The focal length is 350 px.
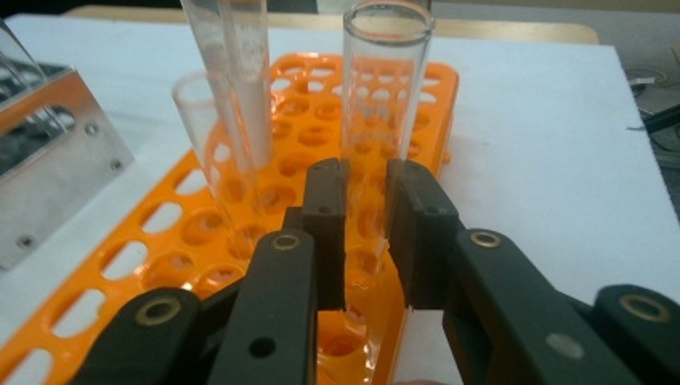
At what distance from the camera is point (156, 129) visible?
28.6 centimetres

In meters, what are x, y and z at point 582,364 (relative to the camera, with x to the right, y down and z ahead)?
(0.031, 0.022, 0.044)

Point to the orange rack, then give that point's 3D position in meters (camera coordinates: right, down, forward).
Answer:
(185,233), at (-0.063, 0.017, 0.142)

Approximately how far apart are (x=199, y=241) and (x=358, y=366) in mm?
79

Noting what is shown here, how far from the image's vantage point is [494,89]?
0.278 meters

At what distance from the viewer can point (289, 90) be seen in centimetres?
21.4

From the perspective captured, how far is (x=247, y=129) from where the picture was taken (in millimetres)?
151

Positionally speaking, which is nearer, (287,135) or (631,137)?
(287,135)

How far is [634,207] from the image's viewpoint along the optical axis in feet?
0.623

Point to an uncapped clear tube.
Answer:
(385, 89)

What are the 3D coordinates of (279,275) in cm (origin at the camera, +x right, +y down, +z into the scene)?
(-1.1, 1.5, 6.3)

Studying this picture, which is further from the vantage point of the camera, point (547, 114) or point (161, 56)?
point (161, 56)

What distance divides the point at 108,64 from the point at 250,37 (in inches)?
13.94

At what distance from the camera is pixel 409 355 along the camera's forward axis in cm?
15.1

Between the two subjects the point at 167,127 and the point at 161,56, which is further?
the point at 161,56

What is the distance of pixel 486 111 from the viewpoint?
0.260 m

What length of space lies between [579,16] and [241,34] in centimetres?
191.2

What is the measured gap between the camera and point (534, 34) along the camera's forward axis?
1.257 feet

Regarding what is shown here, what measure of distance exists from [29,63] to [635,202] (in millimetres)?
356
